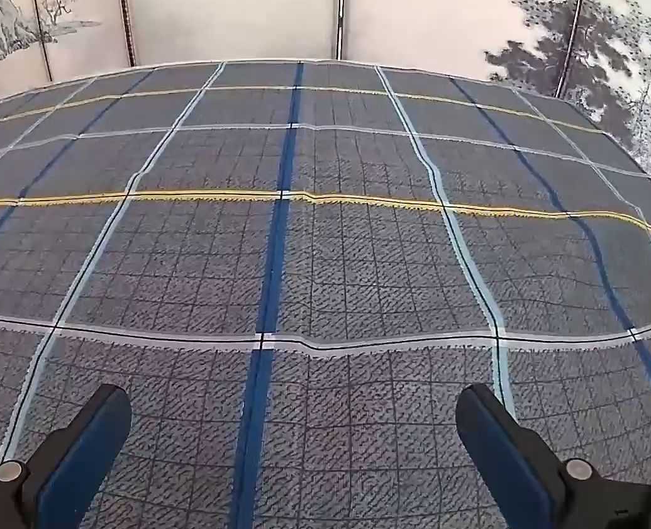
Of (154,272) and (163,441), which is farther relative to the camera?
(154,272)

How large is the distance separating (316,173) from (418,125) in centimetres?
10.5

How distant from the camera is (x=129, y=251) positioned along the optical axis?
0.18m

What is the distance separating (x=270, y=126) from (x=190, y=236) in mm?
117

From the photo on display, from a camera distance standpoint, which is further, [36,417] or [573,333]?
[573,333]

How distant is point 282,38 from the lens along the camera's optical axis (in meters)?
0.75

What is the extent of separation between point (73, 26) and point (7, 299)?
3.195 feet

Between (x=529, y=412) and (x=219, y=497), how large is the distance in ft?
0.37

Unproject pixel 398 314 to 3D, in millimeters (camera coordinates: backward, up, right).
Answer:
(-150, -19, 29)

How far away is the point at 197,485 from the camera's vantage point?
10.6 centimetres

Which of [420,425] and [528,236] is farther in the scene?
[528,236]

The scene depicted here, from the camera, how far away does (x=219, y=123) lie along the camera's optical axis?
27.3 cm

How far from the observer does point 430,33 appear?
0.70 meters

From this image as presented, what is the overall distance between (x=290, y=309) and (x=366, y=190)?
86 millimetres

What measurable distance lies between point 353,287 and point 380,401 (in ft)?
0.17

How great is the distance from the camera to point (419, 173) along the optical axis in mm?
222

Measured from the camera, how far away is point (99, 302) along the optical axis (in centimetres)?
16.0

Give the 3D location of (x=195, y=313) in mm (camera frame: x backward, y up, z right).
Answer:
(-154, -20, -54)

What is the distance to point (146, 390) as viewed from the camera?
130 millimetres

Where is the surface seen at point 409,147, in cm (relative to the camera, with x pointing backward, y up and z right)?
(-24.3, 7.7, 5.6)

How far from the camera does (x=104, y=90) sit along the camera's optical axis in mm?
378

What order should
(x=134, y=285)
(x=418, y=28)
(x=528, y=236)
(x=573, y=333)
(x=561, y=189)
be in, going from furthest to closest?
(x=418, y=28), (x=561, y=189), (x=528, y=236), (x=134, y=285), (x=573, y=333)

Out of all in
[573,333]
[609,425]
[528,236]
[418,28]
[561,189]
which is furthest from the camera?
[418,28]
